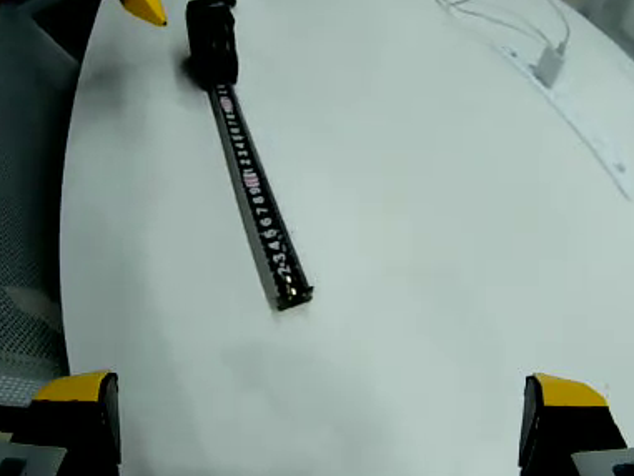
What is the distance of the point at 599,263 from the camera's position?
0.826ft

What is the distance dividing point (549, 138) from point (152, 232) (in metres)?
0.40

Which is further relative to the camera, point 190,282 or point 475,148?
point 475,148

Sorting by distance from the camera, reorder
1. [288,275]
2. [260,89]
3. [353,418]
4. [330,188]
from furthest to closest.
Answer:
[260,89]
[330,188]
[288,275]
[353,418]

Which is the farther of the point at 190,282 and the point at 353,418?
the point at 190,282

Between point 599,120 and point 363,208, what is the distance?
0.38 metres

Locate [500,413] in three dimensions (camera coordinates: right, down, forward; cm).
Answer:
(12.4, 12.5, 19.8)

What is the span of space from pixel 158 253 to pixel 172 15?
0.39m

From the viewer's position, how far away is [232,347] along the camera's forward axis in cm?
21.4

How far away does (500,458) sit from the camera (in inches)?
7.20

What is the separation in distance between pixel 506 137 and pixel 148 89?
1.243ft

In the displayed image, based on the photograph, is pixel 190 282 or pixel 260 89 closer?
pixel 190 282

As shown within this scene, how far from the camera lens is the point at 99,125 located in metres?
0.30

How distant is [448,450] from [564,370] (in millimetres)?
113

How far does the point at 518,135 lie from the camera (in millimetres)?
314

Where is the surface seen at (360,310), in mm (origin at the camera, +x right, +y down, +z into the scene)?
(28, 48, 230)

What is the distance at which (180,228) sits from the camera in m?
0.25

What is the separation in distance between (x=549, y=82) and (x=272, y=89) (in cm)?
36.7

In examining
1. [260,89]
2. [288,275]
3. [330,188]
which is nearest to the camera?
[288,275]

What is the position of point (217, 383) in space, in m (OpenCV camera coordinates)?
(-0.062, 0.092, 0.203)

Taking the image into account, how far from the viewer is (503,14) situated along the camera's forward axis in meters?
0.45

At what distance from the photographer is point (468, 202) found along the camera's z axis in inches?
10.77

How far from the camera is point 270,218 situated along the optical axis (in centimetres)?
25.3
